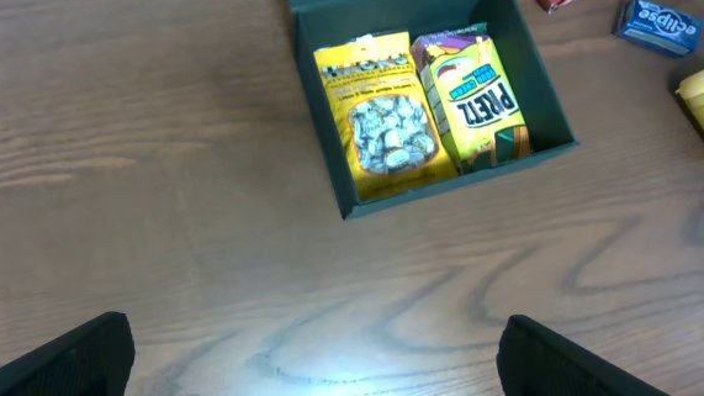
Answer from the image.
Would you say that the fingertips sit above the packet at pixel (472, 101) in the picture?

no

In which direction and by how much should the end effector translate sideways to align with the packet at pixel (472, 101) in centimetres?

15.3 to the right

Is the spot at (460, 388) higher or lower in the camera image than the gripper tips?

lower

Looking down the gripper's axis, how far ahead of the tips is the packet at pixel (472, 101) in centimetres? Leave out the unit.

31.2

